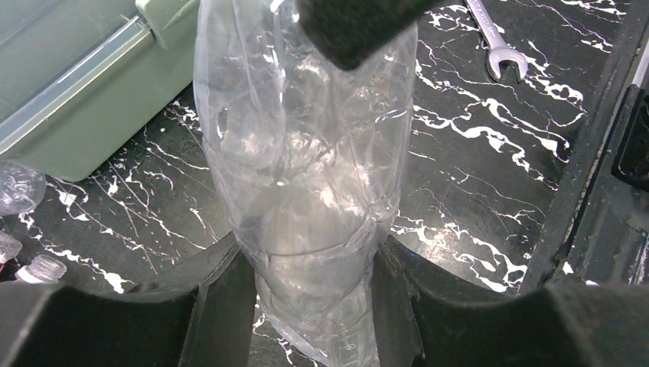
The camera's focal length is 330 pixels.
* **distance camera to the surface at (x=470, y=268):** 33.0 centimeters.
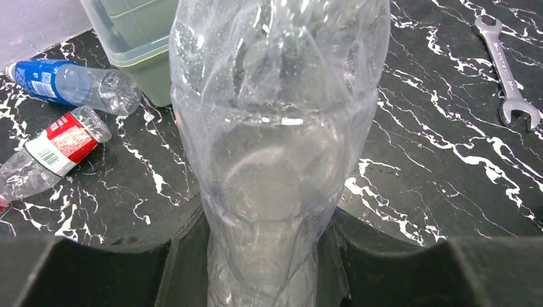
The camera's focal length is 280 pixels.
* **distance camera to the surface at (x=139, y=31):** 30.9 centimeters.
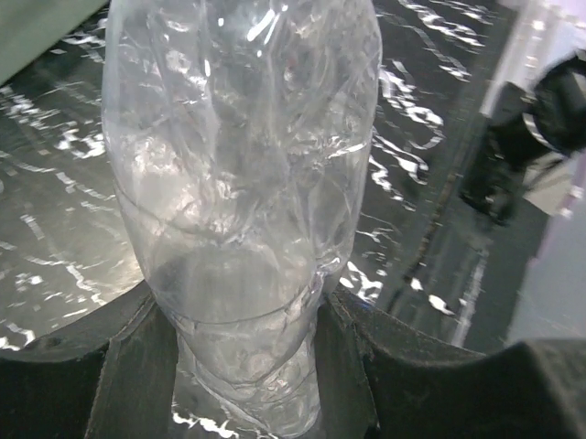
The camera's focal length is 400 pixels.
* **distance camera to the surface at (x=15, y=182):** 33.5 centimeters.
